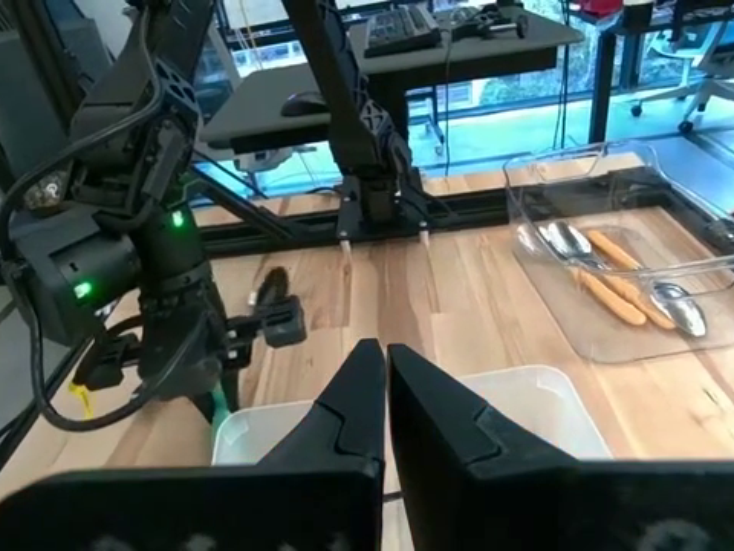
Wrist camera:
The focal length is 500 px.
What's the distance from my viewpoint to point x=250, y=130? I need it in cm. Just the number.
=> 103.4
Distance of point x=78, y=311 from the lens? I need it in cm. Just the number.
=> 29.8
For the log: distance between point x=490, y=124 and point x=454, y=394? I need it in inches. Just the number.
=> 141.3
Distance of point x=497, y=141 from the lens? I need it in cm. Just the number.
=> 313.2
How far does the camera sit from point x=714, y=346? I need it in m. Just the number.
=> 0.447
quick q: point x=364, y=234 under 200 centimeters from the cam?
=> Yep
